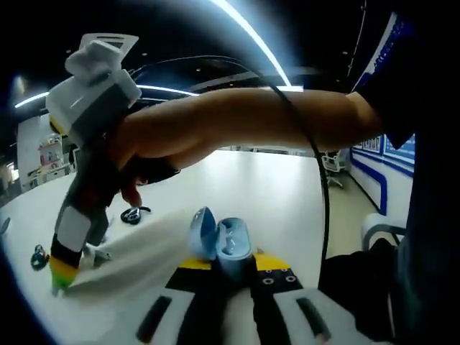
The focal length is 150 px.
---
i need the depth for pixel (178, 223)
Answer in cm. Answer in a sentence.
The distance from the camera to pixel (178, 223) is 17.4cm.
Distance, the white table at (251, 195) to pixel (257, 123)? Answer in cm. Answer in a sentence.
A string stretched from the white table at (251, 195) to pixel (257, 123) would measure 16.7cm.
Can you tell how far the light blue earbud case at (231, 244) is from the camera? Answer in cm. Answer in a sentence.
From the lens, the light blue earbud case at (231, 244) is about 9.0cm away.
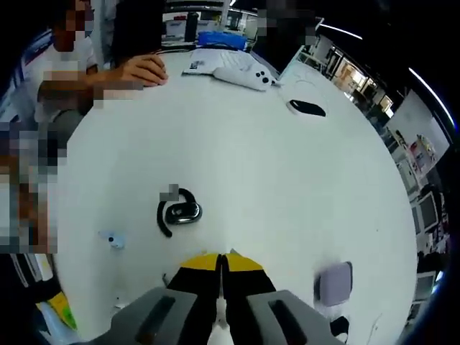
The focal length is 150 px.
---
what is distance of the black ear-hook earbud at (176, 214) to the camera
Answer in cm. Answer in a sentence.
The depth of the black ear-hook earbud at (176, 214) is 12.8cm.
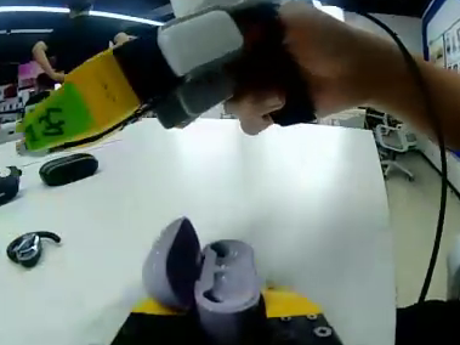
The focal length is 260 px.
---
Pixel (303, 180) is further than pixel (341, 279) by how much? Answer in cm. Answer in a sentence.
Subtracting the depth of pixel (341, 279) from that of pixel (303, 180) gives 16.2cm.
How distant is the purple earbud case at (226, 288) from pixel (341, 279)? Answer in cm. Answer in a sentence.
A string stretched from pixel (341, 279) to the purple earbud case at (226, 288) would measure 8.2cm.
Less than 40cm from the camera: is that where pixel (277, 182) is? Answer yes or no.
Yes.
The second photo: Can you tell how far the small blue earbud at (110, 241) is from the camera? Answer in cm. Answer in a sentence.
The distance from the camera to the small blue earbud at (110, 241) is 9.9cm.
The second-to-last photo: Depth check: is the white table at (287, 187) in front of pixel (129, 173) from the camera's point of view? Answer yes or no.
No.
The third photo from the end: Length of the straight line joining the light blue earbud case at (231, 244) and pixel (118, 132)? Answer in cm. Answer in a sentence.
Pixel (118, 132) lies at a distance from the light blue earbud case at (231, 244) of about 10.3cm.
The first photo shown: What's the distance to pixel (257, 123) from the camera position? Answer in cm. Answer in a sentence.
Along the camera's viewing axis, pixel (257, 123) is 11.5cm out.
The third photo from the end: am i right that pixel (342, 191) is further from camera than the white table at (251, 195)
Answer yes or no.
Yes.
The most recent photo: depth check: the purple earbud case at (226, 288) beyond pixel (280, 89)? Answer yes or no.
No.
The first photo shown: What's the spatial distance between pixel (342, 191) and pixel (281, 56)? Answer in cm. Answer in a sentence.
Taking depth into account, pixel (342, 191) and pixel (281, 56) are 302.6cm apart.
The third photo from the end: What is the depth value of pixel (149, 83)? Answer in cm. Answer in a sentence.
Pixel (149, 83) sits 317.7cm from the camera.
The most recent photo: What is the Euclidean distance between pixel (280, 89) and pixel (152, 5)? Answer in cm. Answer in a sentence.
Pixel (152, 5) lies at a distance from pixel (280, 89) of about 511.2cm.
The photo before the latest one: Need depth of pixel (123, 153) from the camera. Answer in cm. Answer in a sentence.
The camera sees pixel (123, 153) at a depth of 16.0cm.
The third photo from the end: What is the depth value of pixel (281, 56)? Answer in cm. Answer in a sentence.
Judging by eye, pixel (281, 56) is 234.3cm from the camera.
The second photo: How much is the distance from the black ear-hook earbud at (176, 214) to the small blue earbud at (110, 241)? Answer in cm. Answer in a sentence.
The black ear-hook earbud at (176, 214) and the small blue earbud at (110, 241) are 7.0cm apart.
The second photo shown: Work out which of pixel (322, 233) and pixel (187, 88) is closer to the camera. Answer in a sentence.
In the depth comparison of pixel (322, 233) and pixel (187, 88), the closer one is pixel (322, 233).
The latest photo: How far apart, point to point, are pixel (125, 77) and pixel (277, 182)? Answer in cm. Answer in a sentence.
The 3D distance between pixel (125, 77) and pixel (277, 182) comes to 22.7cm.
